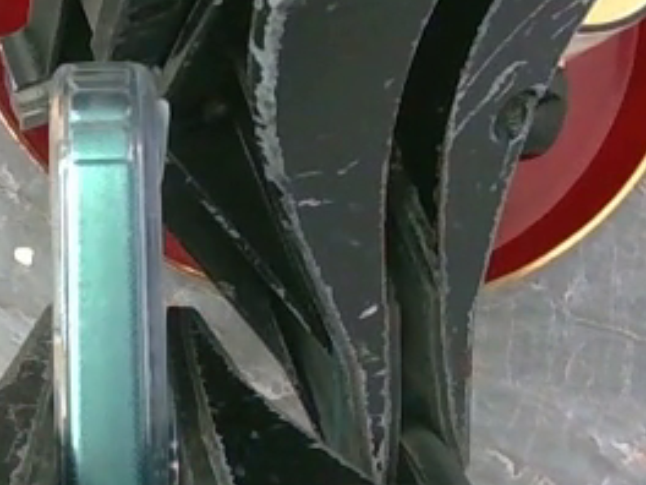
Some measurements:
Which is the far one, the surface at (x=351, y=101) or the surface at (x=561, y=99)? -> The surface at (x=561, y=99)
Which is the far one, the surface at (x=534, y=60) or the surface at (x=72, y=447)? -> The surface at (x=534, y=60)
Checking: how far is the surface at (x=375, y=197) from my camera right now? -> 13.5 centimetres
